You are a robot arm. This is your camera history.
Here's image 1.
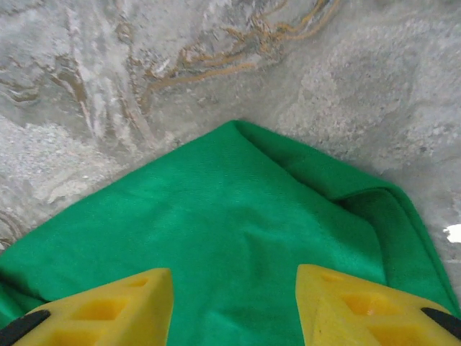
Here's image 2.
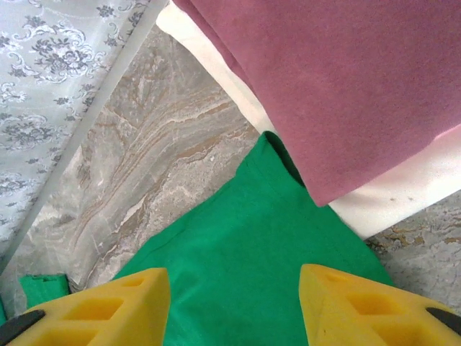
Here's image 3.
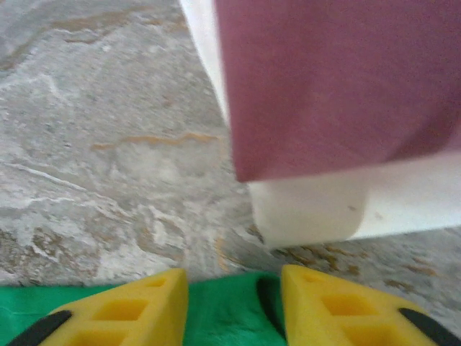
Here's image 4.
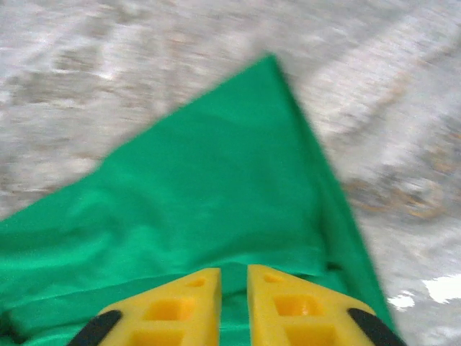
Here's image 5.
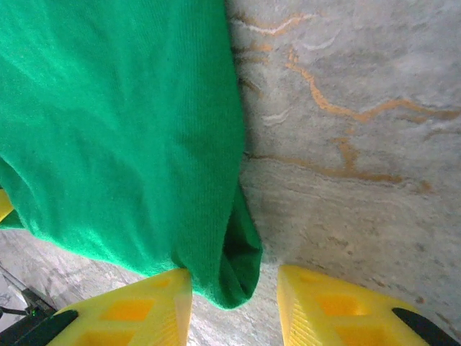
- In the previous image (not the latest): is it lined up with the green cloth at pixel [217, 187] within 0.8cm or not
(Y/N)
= N.
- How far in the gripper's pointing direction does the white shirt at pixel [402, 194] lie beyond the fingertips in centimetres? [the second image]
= 4.4
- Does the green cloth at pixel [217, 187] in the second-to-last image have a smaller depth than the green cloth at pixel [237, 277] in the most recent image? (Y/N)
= N.
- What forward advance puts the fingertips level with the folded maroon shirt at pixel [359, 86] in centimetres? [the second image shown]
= 4.1
